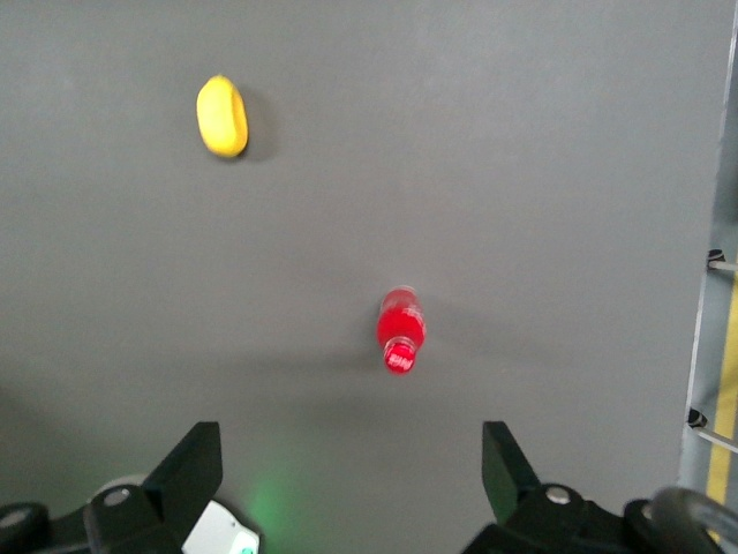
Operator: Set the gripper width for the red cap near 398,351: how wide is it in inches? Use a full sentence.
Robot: To grasp the red cap near 398,351, the gripper must open about 1.1 in.
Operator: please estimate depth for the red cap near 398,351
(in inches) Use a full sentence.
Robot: In this image, the depth of the red cap near 398,351 is roughly 15.3 in.
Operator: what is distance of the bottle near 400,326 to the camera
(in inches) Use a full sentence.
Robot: The camera is separated from the bottle near 400,326 by 17.0 in.
